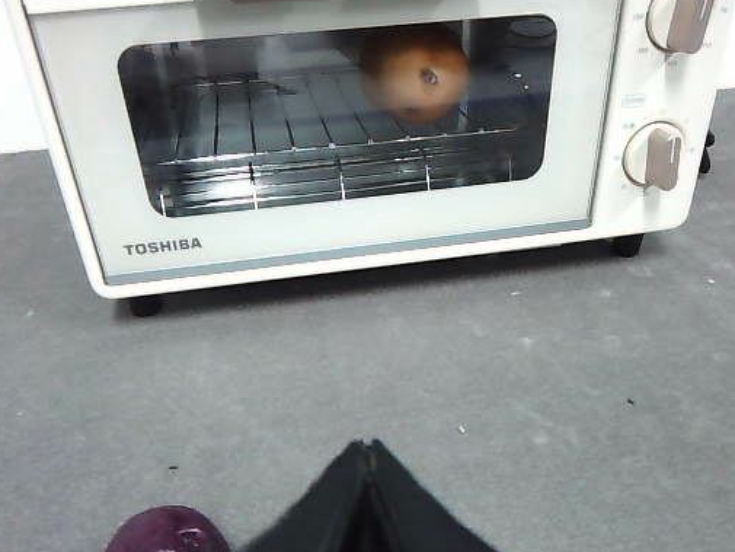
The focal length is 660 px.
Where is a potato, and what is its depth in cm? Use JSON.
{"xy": [415, 72], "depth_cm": 34.5}
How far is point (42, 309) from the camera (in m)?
0.428
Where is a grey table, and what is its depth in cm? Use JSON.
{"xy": [587, 399], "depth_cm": 32.4}
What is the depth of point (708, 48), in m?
0.355
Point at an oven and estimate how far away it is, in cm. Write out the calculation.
Pixel: (368, 225)
Edge pixels: (48, 147), (708, 147)
Size in the image = 708 - 48 = 660 px
Actual size ~ 36.2 cm
Distance = focal length * actual size / size in the image = 660 * 36.2 / 660 = 36.2 cm
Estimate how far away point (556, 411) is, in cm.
31.8
